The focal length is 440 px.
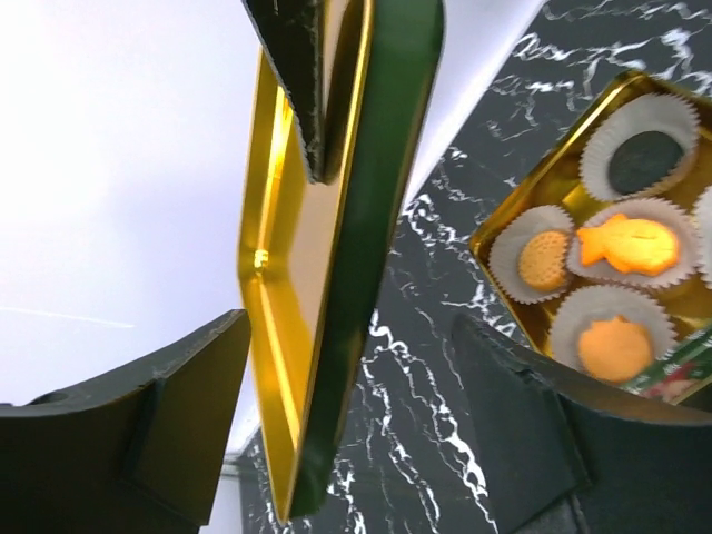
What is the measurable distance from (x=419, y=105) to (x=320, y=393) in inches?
2.97

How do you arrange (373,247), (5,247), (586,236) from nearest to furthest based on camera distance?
(373,247)
(586,236)
(5,247)

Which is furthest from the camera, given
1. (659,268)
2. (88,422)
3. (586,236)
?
(586,236)

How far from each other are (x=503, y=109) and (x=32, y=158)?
1.609 feet

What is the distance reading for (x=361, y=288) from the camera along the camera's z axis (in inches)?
3.85

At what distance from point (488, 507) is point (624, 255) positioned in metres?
0.206

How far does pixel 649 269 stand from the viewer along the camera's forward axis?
262mm

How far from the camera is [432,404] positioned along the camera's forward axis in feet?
1.328

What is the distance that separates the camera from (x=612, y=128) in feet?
1.031

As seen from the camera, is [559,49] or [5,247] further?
[5,247]

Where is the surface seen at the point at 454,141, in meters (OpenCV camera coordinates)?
(0.116, -0.155, 0.518)

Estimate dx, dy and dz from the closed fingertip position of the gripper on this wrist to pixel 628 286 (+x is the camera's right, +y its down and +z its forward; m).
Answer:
(0.164, -0.010, 0.108)

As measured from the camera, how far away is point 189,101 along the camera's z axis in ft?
1.470

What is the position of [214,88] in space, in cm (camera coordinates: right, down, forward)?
(-14.9, -19.0, 44.9)

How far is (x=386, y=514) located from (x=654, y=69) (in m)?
0.441

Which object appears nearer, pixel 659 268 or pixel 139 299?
pixel 659 268

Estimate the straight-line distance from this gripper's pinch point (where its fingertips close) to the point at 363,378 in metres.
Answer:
0.374

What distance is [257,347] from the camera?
22.8cm

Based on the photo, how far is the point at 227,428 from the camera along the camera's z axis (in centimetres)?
12.7

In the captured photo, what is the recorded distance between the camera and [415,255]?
1.663 ft

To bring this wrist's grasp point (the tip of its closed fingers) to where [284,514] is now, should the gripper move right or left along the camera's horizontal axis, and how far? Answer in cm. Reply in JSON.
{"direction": "left", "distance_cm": 2.4}

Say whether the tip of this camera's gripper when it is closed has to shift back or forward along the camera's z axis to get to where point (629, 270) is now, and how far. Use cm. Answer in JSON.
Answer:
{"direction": "forward", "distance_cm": 12.4}

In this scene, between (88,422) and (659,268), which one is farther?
(659,268)

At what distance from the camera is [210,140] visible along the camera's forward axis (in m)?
0.475

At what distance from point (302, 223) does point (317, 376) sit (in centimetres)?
10.3

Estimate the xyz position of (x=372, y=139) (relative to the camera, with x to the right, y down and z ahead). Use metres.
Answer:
(0.003, -0.024, 0.079)

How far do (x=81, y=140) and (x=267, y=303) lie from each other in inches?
13.08
